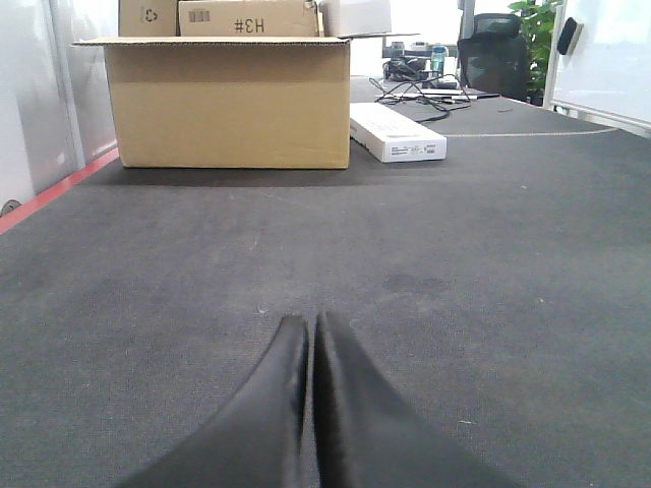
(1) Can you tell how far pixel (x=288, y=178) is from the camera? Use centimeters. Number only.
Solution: 94.2
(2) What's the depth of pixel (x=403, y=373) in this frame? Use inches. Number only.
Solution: 15.7
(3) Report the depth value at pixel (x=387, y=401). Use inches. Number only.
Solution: 3.2
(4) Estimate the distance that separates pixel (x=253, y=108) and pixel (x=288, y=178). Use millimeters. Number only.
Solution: 148
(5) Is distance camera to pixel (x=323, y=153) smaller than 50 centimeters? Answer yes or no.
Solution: No
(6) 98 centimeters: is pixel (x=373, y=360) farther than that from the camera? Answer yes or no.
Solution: No
